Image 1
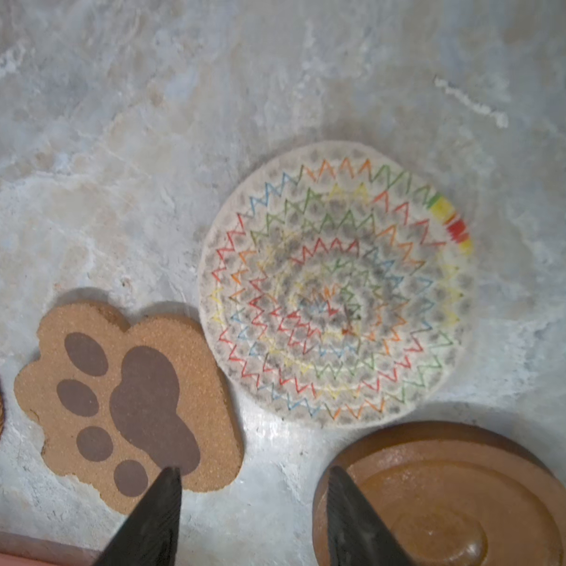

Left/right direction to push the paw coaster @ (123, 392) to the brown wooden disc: right.
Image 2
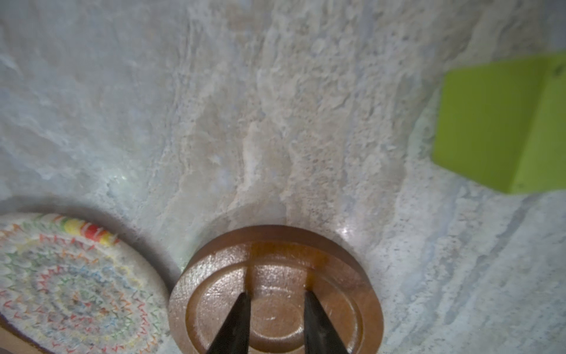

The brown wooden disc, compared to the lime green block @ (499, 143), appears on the left side in the image.
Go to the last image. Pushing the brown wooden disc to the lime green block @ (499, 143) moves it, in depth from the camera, closer
